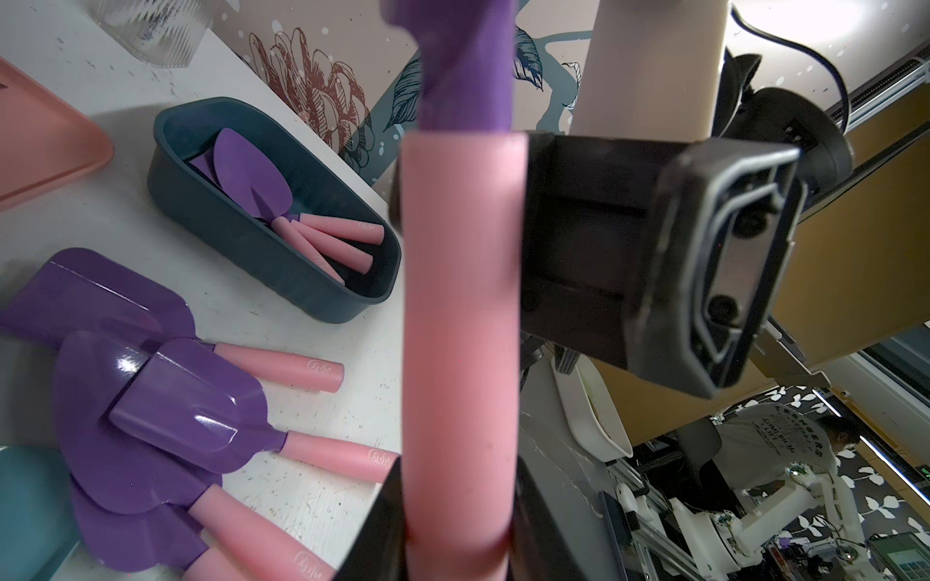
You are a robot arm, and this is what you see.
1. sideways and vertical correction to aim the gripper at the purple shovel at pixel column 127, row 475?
Left: 177 millimetres / down: 76 millimetres.
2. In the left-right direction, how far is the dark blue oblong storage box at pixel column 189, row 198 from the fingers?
Left: 223 millimetres.
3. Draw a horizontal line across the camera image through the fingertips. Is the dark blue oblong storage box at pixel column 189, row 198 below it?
No.
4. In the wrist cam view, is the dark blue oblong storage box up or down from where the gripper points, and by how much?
Up: 25 millimetres.
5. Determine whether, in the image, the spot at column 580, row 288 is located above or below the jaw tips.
Above.
